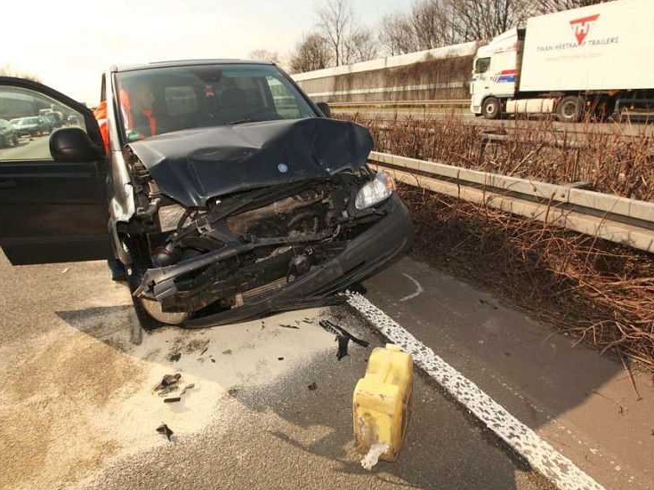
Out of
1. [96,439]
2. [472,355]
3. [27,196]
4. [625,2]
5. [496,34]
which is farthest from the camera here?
[496,34]

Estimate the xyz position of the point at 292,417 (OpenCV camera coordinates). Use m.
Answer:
(-0.20, 0.99, 2.30)

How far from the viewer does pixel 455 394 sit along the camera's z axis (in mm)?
2378

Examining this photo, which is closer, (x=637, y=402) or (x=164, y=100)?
(x=637, y=402)

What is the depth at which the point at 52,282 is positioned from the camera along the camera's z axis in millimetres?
4190

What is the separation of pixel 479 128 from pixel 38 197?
465 centimetres

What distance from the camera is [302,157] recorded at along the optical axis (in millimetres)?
2821

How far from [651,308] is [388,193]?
6.31 feet

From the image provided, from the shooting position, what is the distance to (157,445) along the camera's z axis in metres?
2.14

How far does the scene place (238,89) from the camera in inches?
155

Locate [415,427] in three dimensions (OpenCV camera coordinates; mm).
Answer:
(482, 989, 2173)

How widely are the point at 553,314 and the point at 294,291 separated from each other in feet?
6.71

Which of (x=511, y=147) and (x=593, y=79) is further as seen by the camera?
(x=593, y=79)

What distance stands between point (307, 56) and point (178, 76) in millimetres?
66754

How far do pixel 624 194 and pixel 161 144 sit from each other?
11.9ft

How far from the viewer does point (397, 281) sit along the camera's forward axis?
3822 mm

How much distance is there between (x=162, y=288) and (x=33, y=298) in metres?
2.46

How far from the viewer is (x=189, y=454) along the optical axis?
6.80ft

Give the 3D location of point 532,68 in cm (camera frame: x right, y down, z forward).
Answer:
(794, -684, 1578)

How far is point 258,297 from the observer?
8.35ft

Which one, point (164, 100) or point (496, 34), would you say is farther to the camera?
point (496, 34)

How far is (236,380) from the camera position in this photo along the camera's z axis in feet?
8.61

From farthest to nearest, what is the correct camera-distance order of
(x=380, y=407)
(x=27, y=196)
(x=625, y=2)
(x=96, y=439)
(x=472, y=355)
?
(x=625, y=2), (x=27, y=196), (x=472, y=355), (x=96, y=439), (x=380, y=407)
